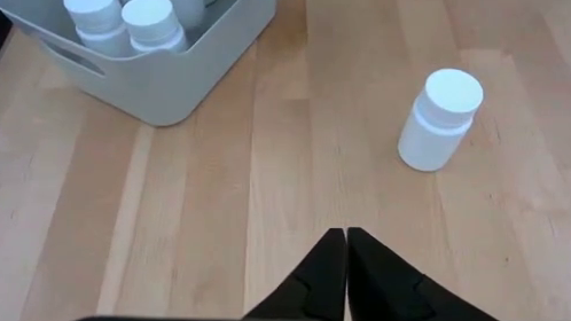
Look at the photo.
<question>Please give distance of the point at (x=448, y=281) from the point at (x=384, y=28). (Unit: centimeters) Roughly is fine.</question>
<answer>24 cm</answer>
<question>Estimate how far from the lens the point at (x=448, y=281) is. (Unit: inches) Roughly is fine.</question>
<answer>9 in</answer>
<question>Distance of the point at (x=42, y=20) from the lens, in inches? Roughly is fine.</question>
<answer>12 in</answer>
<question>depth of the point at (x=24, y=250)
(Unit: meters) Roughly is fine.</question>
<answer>0.25 m</answer>
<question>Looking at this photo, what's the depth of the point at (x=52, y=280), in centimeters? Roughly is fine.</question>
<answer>24 cm</answer>
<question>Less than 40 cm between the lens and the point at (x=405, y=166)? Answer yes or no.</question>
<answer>yes</answer>
